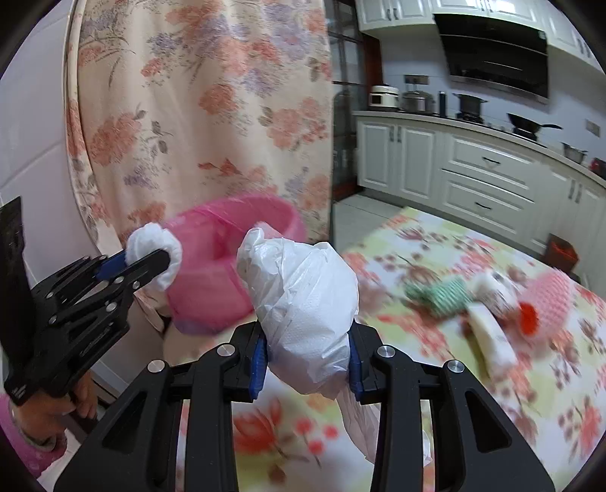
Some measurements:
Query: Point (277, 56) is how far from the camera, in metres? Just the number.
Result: 0.424
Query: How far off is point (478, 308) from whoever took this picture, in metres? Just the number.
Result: 0.213
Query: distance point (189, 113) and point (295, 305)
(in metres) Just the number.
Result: 0.487
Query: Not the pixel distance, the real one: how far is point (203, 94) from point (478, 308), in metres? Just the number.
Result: 0.589
